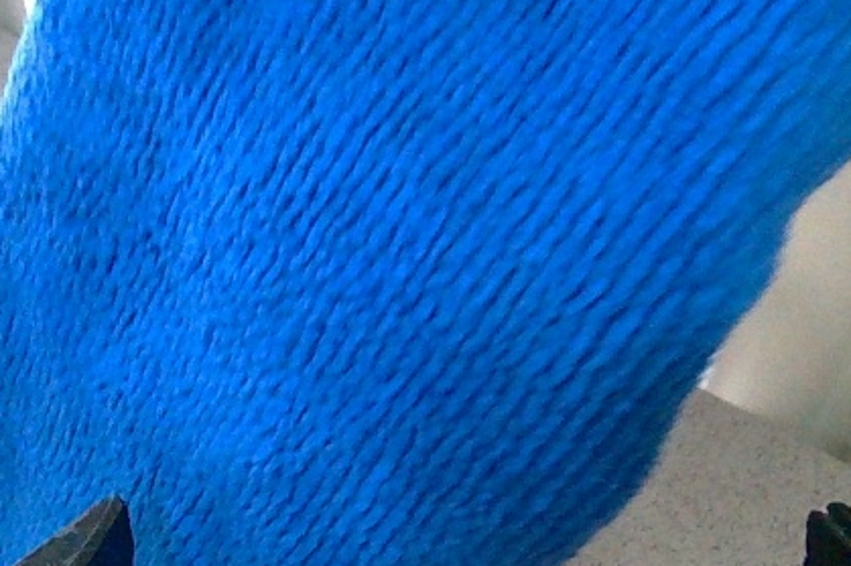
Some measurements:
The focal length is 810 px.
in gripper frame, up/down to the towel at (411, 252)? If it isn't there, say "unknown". Up by 0.035 m.
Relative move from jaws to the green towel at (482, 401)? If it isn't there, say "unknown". unknown
